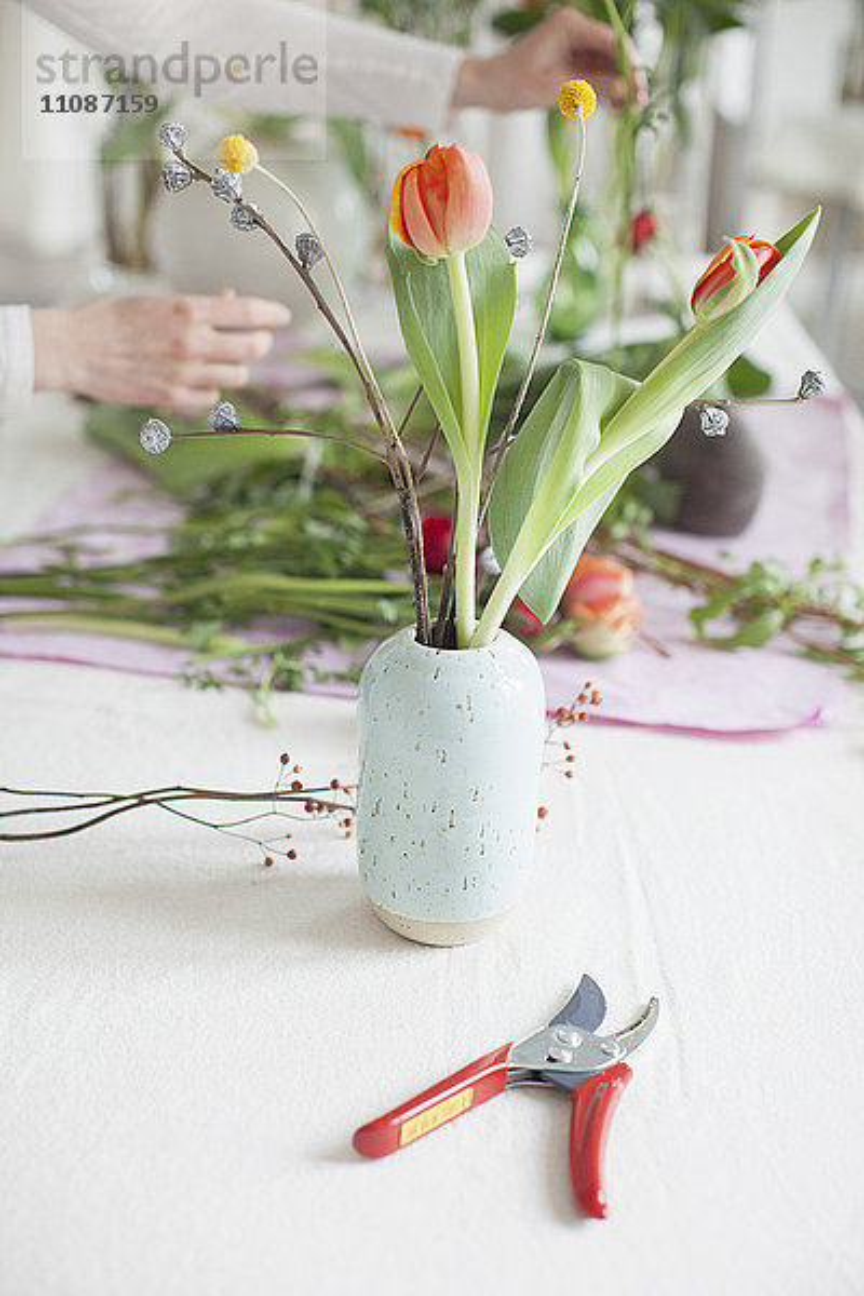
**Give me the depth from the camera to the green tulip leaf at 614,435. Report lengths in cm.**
88.4 cm

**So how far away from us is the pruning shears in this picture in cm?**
86.8 cm

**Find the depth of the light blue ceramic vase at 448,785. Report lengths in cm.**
91.6 cm

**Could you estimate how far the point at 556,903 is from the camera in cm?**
100.1 cm

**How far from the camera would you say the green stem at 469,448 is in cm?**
89.7 cm

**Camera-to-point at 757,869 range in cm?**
103.8 cm

